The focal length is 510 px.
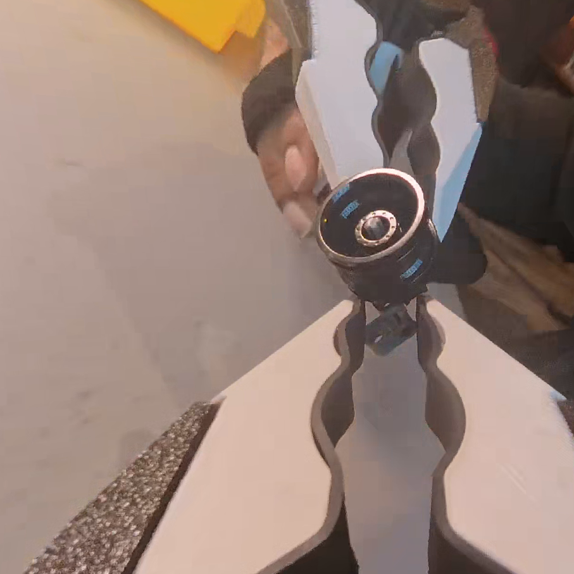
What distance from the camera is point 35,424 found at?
17.2 cm

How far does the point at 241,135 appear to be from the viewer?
1.231 feet

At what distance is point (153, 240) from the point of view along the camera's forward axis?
25.8 centimetres

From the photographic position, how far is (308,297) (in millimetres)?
286

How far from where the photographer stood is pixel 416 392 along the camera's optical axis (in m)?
0.27

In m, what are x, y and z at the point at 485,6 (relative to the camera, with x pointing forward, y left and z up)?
(1.180, -0.461, 0.627)

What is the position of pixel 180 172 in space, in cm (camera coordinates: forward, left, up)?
(30.7, 5.2, 5.8)

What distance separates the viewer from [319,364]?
0.347ft

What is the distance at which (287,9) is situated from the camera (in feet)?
0.62

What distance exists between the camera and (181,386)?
205mm

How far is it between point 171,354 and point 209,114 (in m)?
0.21

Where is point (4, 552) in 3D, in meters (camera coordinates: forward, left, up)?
(0.143, 0.071, -0.070)

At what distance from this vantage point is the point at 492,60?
0.21m
